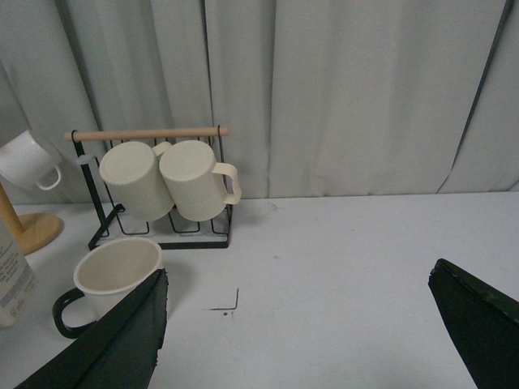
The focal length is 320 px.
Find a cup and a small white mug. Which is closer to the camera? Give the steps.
Cup: pixel (27, 160), depth ≈ 49.0 cm
Small white mug: pixel (191, 172), depth ≈ 42.4 cm
Compare the depths: 42.4 < 49.0
Answer: small white mug
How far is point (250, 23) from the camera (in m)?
0.461
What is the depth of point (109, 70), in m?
0.504
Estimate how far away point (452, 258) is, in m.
0.490
